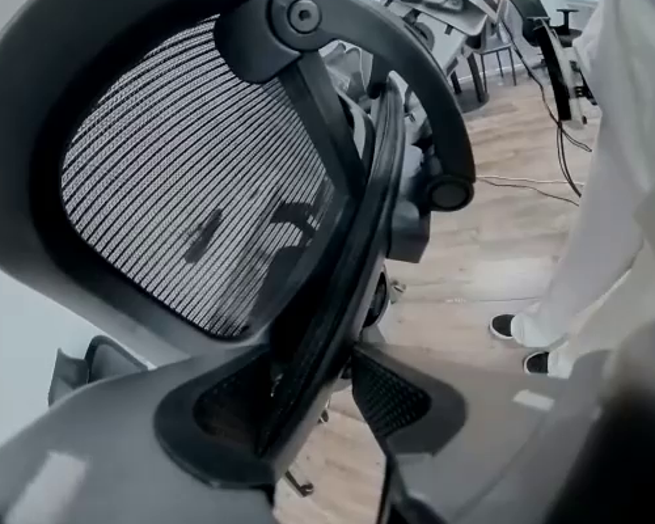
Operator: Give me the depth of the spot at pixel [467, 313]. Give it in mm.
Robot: around 825 millimetres
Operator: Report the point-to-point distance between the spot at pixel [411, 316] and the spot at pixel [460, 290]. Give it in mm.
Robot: around 284 millimetres
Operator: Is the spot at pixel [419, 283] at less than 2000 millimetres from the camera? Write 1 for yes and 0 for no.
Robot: 1
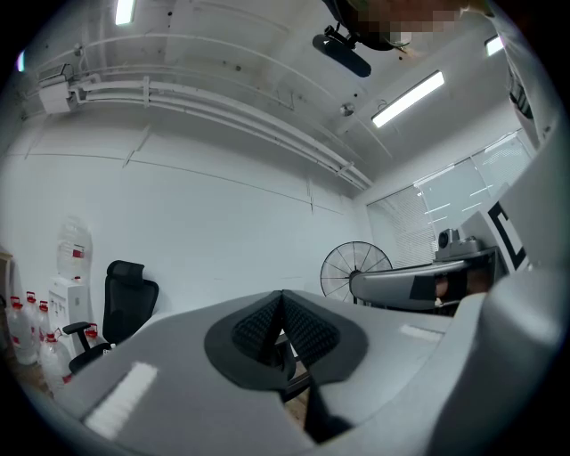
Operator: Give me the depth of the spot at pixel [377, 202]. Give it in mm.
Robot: around 2558 millimetres
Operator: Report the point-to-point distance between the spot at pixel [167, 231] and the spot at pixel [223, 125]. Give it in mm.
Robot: around 1823 millimetres
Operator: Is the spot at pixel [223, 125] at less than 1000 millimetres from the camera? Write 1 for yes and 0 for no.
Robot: 0
